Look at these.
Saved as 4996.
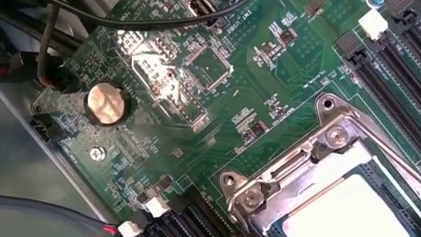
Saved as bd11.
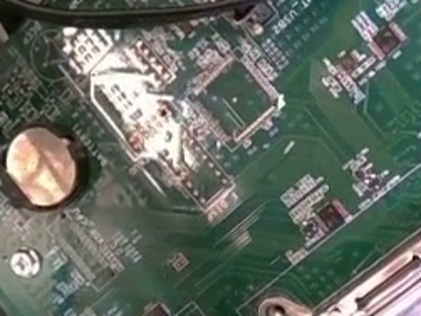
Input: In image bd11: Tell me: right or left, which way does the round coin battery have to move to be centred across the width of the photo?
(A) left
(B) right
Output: (B)
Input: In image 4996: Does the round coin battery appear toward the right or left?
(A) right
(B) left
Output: (B)
